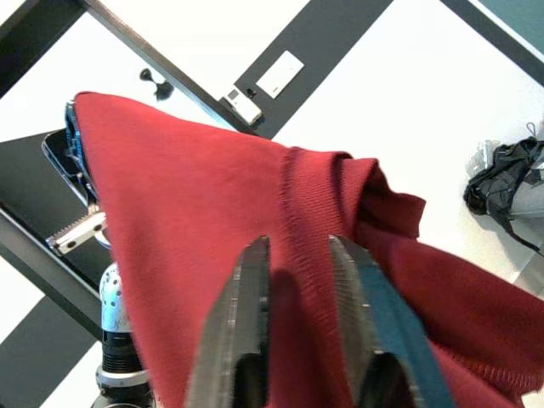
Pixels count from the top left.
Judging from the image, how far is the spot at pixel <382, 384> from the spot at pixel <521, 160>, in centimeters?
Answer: 113.4 cm
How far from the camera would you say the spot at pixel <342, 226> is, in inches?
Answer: 4.7 in
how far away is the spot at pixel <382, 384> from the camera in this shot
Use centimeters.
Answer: 6.8 cm
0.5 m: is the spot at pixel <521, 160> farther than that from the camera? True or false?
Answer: true
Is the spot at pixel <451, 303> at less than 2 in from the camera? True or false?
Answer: false
